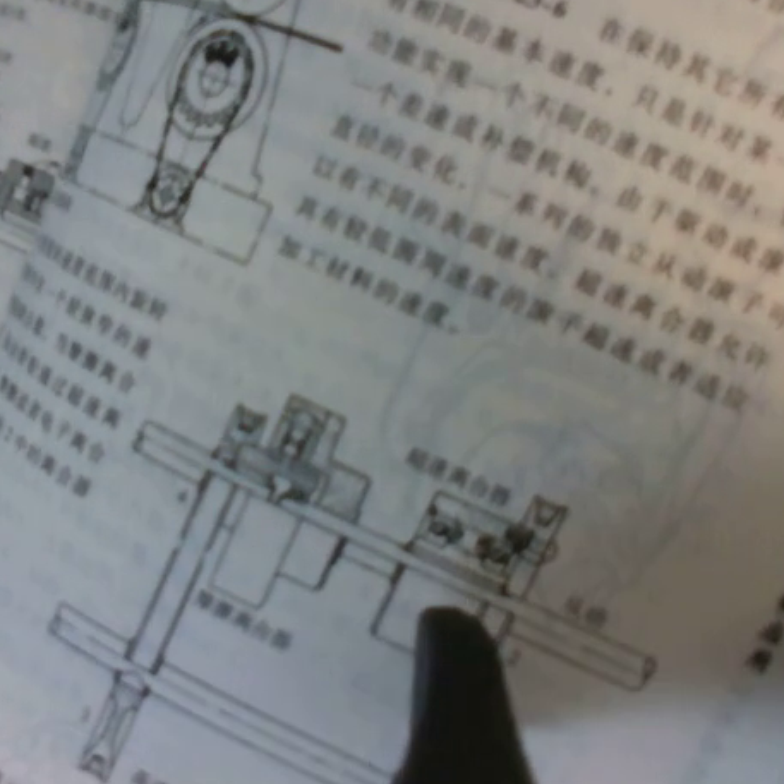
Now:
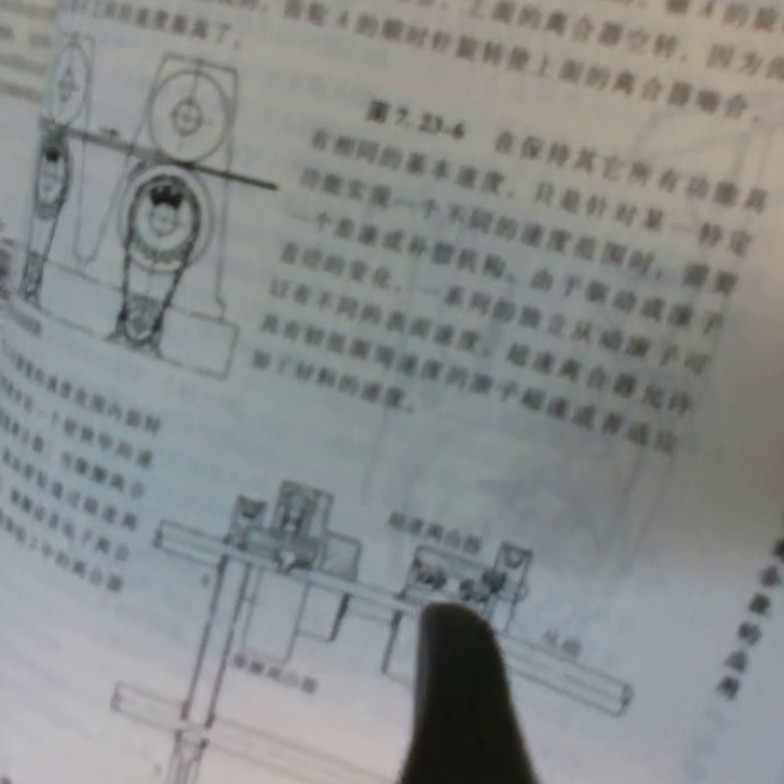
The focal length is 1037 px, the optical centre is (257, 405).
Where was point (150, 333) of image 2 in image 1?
moved
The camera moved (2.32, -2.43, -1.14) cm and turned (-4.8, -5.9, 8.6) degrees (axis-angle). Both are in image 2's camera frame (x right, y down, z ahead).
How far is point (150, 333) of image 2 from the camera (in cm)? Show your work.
In image 1: it moved, so can't triangulate
Depth ≈ 17.5 cm
